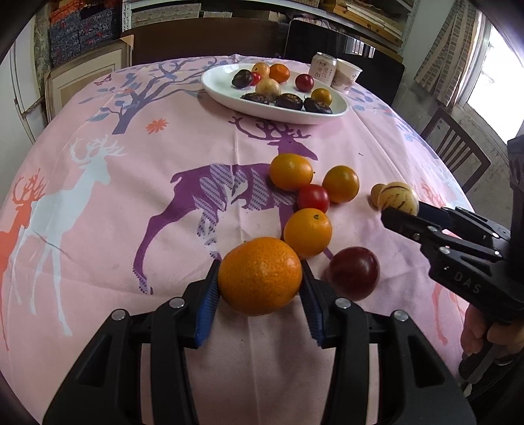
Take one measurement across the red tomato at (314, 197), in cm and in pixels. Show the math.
Physical span ≈ 2.9 cm
Edge pixels: (297, 195), (329, 200)
Span in pixels = sqrt((329 - 297)^2 + (200 - 195)^2) = 32 px
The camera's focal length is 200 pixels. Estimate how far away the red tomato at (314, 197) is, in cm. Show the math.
Depth = focal length * physical span / span in pixels = 200 * 2.9 / 32 = 18.1 cm
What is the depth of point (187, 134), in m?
0.22
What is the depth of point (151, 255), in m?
0.14
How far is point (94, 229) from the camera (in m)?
0.13
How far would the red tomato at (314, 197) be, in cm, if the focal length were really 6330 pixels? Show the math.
Depth = focal length * physical span / span in pixels = 6330 * 2.9 / 32 = 573.7 cm
